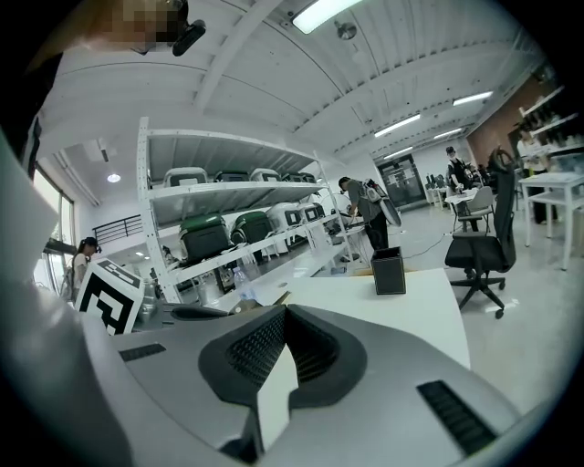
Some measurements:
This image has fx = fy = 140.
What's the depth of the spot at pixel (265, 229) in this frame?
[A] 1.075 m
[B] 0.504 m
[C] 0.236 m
A
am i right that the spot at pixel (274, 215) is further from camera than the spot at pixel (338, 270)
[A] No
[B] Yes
A
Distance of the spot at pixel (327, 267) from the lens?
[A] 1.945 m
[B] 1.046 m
A
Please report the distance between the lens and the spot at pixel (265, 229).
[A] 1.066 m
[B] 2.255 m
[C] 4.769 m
A
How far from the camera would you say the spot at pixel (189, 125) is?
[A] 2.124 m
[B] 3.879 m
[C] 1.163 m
C
